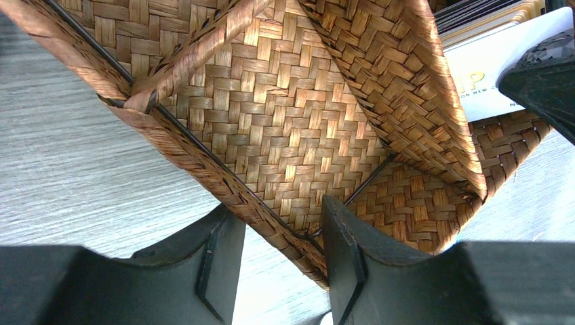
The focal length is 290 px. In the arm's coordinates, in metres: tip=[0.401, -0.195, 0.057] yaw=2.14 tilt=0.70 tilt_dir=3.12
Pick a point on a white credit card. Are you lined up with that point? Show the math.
White credit card: pixel (478, 60)
Going straight down, the gripper lands at: (258, 178)
Error right in the image ≈ 0.107 m
Error up in the image ≈ 0.068 m
Image right, in the arm's axes = (cos(yaw), sin(yaw)) = (cos(2.14), sin(2.14)) = (-0.539, 0.842)
Image up, in the arm's axes = (-sin(yaw), cos(yaw)) = (-0.842, -0.539)
Move = error right × image right + error up × image up = 0.107 × (-0.539, 0.842) + 0.068 × (-0.842, -0.539) = (-0.115, 0.053) m
Target = tip + move = (0.401, -0.195) + (-0.115, 0.053) = (0.286, -0.142) m
Length of the move = √((-0.115)² + 0.053²) = 0.127 m
Lined up (within 0.02 m)? 0.127 ≥ 0.02, so no
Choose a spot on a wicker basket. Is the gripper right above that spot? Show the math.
Wicker basket: pixel (282, 93)
Going straight down, the gripper lands at: (258, 178)
Error right in the image ≈ 0.015 m
Error up in the image ≈ 0.050 m
Image right, in the arm's axes = (cos(yaw), sin(yaw)) = (cos(2.14), sin(2.14)) = (-0.539, 0.842)
Image up, in the arm's axes = (-sin(yaw), cos(yaw)) = (-0.842, -0.539)
Move = error right × image right + error up × image up = 0.015 × (-0.539, 0.842) + 0.050 × (-0.842, -0.539) = (-0.050, -0.014) m
Target = tip + move = (0.401, -0.195) + (-0.050, -0.014) = (0.351, -0.209) m
Length of the move = √((-0.050)² + (-0.014)²) = 0.052 m
Lined up (within 0.02 m)? 0.052 ≥ 0.02, so no
